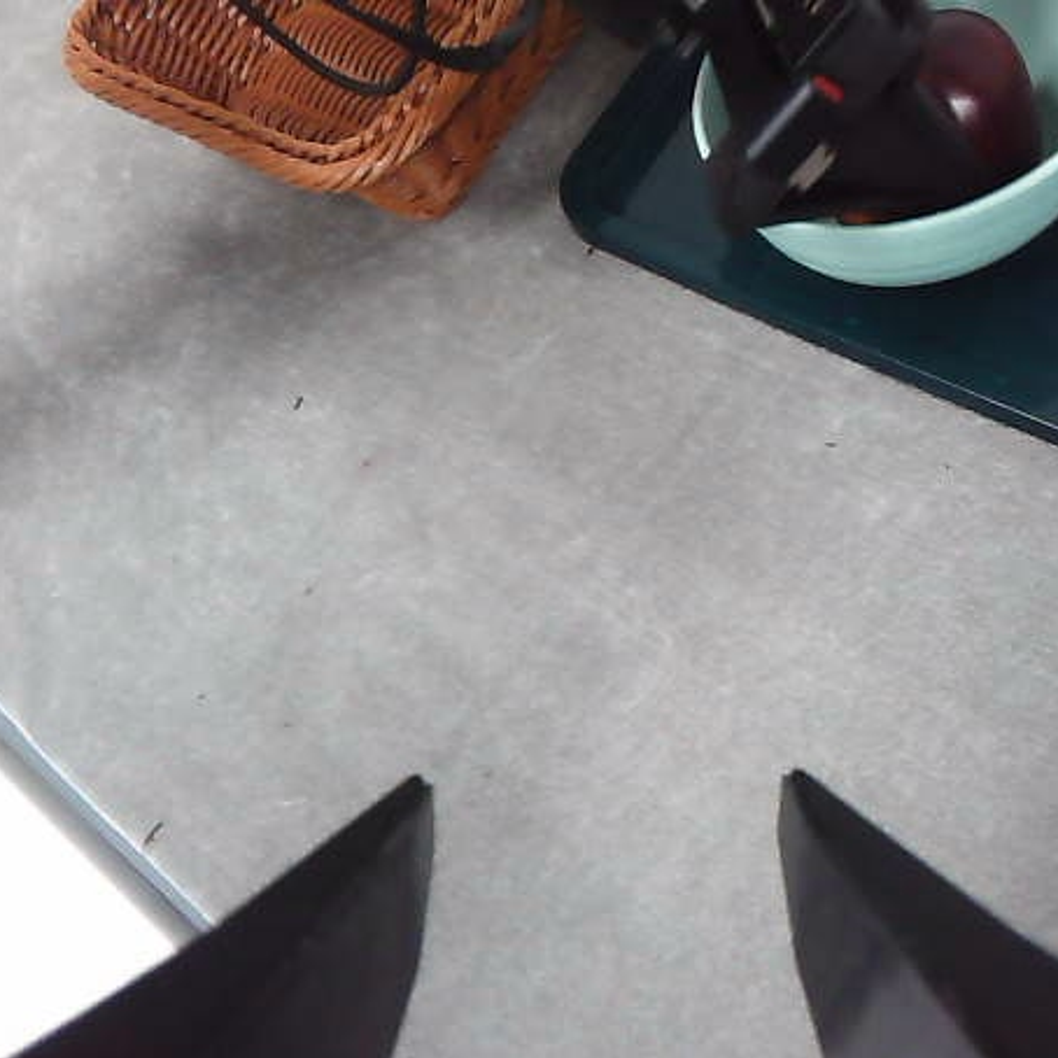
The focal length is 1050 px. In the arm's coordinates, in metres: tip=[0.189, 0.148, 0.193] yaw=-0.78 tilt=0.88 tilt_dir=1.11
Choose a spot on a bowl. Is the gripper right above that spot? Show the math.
Bowl: at (930, 234)
Going straight down, the gripper lands at: (833, 952)
Offset right in the image ≈ 0.048 m
Offset up in the image ≈ 0.161 m
Image right, in the arm's axes = (cos(yaw), sin(yaw)) = (cos(-0.78), sin(-0.78)) = (0.711, -0.703)
Image up, in the arm's axes = (-sin(yaw), cos(yaw)) = (0.703, 0.711)
Move = offset right · image right + offset up · image up = 0.048 · (0.711, -0.703) + 0.161 · (0.703, 0.711) = (0.147, 0.081) m
Target = tip + move = (0.189, 0.148) + (0.147, 0.081) = (0.336, 0.229) m
Length of the move = √(0.147² + 0.081²) = 0.168 m
Lined up (within 0.02 m)? 0.168 ≥ 0.02, so no
